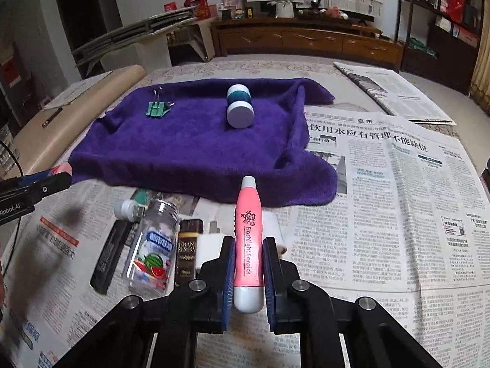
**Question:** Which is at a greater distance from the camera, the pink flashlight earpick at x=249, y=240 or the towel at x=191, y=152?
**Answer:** the towel

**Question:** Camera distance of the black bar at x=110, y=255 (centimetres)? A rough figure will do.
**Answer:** 18 cm

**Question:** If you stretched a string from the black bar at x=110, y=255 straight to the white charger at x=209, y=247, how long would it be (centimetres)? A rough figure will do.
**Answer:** 11 cm

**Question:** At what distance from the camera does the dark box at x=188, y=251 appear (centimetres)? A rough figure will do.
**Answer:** 17 cm

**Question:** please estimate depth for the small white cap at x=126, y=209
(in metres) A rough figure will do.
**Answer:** 0.20 m

